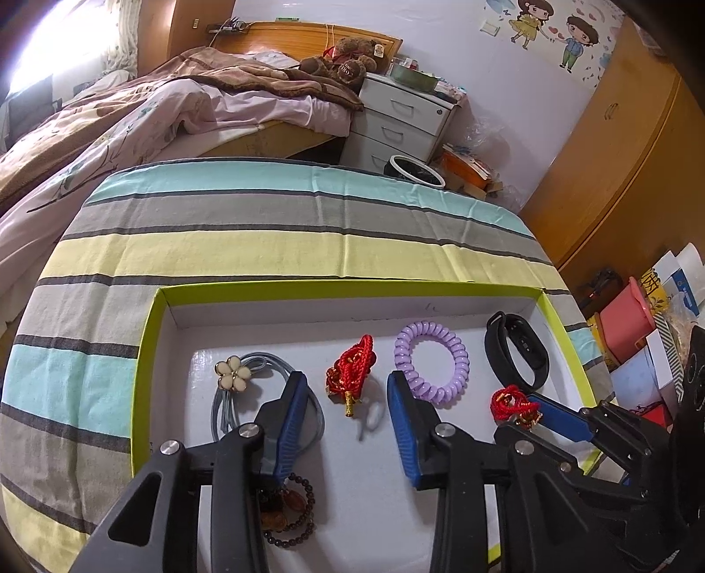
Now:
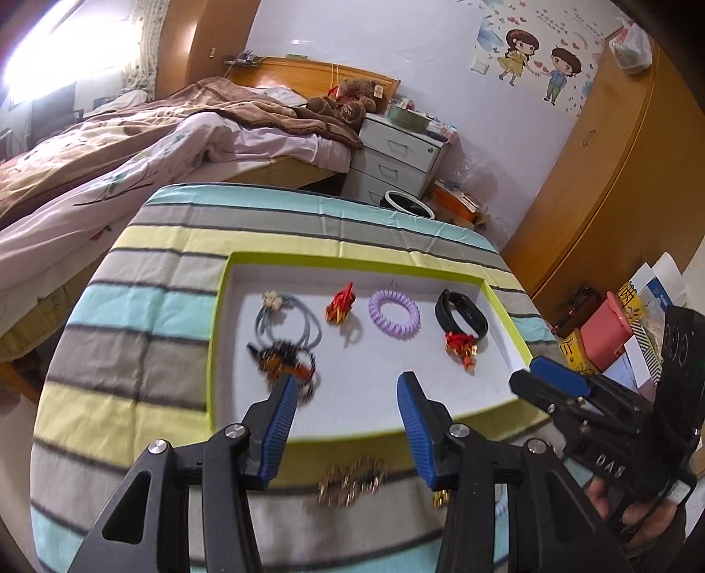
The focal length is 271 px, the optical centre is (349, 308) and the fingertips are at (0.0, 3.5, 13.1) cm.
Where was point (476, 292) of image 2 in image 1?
[531, 307]
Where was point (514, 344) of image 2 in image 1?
[573, 377]
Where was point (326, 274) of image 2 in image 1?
[326, 306]
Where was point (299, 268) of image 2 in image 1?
[281, 301]
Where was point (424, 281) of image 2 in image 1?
[471, 301]
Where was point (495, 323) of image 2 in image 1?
[553, 352]
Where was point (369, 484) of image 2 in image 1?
out of view
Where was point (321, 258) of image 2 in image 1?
[316, 279]
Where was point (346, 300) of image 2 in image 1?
[362, 371]
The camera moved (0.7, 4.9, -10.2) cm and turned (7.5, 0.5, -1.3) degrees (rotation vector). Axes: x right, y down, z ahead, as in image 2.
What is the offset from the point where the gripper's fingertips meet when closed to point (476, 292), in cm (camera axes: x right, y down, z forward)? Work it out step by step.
In image 1: (531, 307)
Lens distortion: significant, but it mostly cancels in the depth
Corrected for the turn = (531, 307) rotated by (-7.5, -0.5, 1.3) degrees = (529, 347)
Shift in y = 347 − 292 = 55 px
Pixels from centre = 347 − 308 = 39 px
Depth = (focal length × move down − pixels from centre × move ahead) / shift = (271 × 4.9 − 39 × (-10.2)) / 55 = (1327.9 − (-397.8)) / 55 = 1725.7 / 55 = 31.4 cm
Right of the camera ≈ 15.9 cm
Down from the camera ≈ -2.1 cm
Offset = (right, down, depth) − fingertips = (15.9, -2.1, 31.4) − (0.0, 3.5, 13.1) = (15.9, -5.6, 18.3) cm
Between the fingers? no
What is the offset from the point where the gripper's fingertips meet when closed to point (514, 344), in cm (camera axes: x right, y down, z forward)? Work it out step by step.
In image 1: (573, 377)
Lens distortion: too large to triangulate
Depth by eye ≈ 25.0 cm
Right of the camera ≈ 17.7 cm
Down from the camera ≈ 3.8 cm
Offset = (right, down, depth) − fingertips = (17.7, 3.8, 25.0) − (0.0, 3.5, 13.1) = (17.7, 0.3, 11.9) cm
Between the fingers? no
